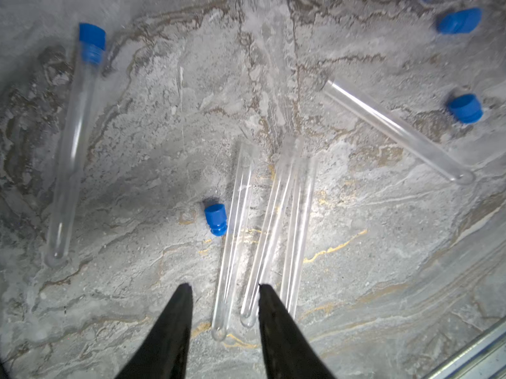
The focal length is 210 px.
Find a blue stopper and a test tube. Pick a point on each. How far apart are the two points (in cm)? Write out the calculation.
Blue stopper: pixel (215, 211), depth ≈ 16.0 cm
Test tube: pixel (337, 87), depth ≈ 17.2 cm
Gap in the image plane ≈ 13.4 cm
Depth gap = 17.2 − 16.0 = 1.2 cm
Straight-line distance = √(gap in the image plane² + depth gap²) = √(13.4² + 1.2²) = 13.5 cm
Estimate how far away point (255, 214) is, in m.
0.175
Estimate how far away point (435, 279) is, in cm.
19.6
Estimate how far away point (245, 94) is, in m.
0.167
